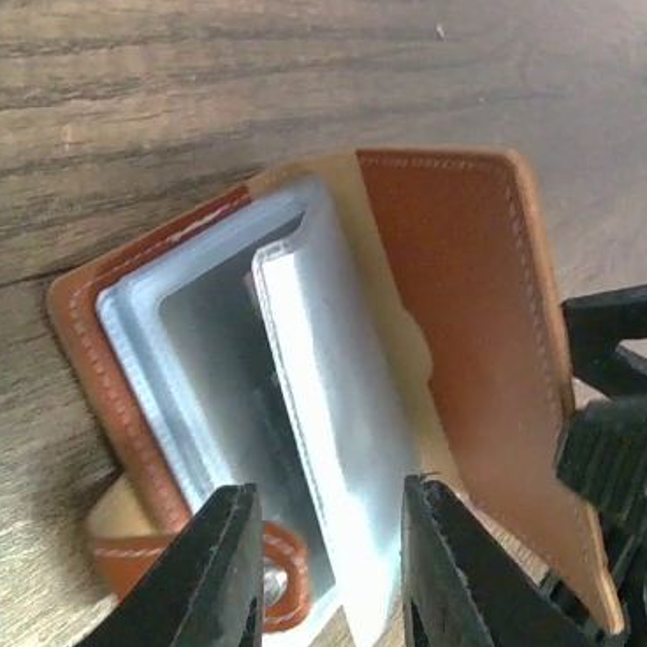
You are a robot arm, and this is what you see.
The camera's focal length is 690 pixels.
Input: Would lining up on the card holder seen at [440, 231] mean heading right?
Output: yep
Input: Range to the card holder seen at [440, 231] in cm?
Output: 14 centimeters
